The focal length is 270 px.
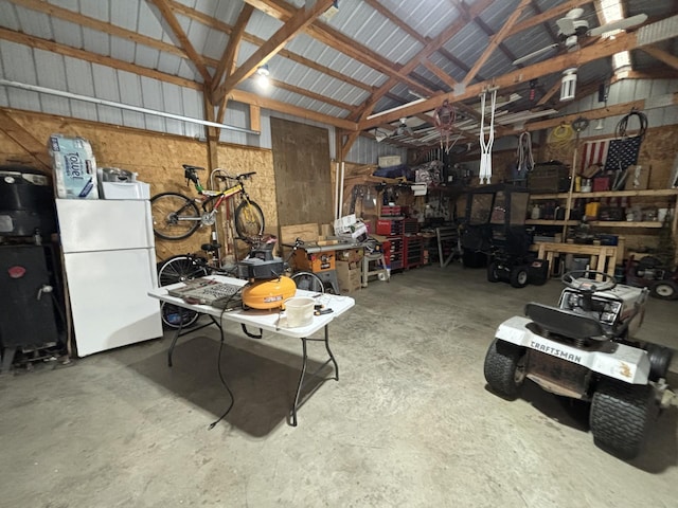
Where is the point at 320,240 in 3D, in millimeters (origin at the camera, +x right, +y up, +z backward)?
(-294, 210, -4309)

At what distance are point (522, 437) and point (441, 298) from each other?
2.64m

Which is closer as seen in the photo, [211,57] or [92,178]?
[92,178]

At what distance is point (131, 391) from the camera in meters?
2.11

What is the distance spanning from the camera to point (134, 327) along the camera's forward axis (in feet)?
9.11

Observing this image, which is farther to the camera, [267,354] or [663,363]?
[267,354]

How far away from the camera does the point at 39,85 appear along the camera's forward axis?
267 centimetres

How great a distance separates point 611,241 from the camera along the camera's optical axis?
4953mm

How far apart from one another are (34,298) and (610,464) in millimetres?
4384

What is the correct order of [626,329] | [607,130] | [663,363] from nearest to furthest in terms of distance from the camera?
[663,363]
[626,329]
[607,130]

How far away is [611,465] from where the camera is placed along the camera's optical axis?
1.46 m

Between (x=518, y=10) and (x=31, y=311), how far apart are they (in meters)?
5.79

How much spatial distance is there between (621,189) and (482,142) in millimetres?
3913

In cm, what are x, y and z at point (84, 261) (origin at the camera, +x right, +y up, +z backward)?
(-233, -7, -248)

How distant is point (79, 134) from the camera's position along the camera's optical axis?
290 cm

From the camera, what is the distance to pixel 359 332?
10.2 ft

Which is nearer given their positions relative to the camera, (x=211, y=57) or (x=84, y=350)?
(x=84, y=350)

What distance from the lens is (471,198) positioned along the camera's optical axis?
5.45 meters

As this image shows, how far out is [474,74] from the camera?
12.0ft

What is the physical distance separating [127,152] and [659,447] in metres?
5.15

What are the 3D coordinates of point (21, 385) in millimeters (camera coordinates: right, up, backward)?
(-2542, -1057, -2178)

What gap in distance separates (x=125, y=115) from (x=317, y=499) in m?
4.08

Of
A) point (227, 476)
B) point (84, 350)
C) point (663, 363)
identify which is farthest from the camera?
point (84, 350)
